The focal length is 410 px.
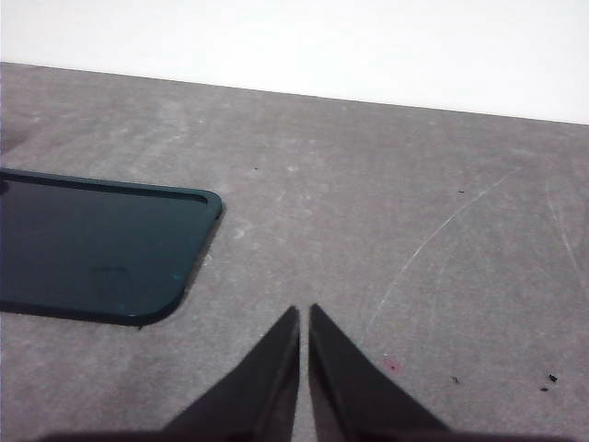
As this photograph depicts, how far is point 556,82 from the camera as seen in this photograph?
2.114 ft

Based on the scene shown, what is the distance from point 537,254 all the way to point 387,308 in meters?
0.164

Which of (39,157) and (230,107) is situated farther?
(230,107)

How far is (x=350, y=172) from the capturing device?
470 millimetres

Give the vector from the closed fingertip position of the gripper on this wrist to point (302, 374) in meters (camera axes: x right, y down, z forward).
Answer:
(-0.001, 0.060, 0.118)

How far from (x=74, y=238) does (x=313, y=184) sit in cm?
22.6

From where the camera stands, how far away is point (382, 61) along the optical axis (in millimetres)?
652

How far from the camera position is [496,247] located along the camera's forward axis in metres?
0.368

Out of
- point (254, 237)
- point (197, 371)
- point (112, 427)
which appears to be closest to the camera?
point (112, 427)

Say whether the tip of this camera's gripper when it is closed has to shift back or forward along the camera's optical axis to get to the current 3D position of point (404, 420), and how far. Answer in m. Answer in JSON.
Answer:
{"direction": "back", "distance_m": 0.055}

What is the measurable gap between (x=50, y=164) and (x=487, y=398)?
0.439 metres

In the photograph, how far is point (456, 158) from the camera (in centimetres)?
52.5

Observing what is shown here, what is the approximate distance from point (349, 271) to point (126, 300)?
0.161 m

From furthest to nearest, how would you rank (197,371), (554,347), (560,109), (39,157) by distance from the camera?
(560,109)
(39,157)
(554,347)
(197,371)

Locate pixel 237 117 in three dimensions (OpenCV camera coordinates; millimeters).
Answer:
(-90, -145, 585)

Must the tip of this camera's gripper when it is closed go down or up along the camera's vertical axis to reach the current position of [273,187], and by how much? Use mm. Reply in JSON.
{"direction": "up", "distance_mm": 63}

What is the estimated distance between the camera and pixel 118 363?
23.9cm

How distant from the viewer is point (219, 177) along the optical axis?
17.09 inches

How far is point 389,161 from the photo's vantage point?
503 mm

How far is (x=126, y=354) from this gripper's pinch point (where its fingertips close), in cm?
16.6

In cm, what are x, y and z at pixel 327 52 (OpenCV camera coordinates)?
(4.0, -26.4, 65.4)

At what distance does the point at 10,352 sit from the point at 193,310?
0.341 feet

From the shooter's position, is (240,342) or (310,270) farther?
(310,270)

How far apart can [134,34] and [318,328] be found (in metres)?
0.704

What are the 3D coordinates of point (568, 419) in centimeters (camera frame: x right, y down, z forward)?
(14.9, 11.2, 23.1)

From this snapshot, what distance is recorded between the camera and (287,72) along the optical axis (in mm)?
675

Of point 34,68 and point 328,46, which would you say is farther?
point 34,68
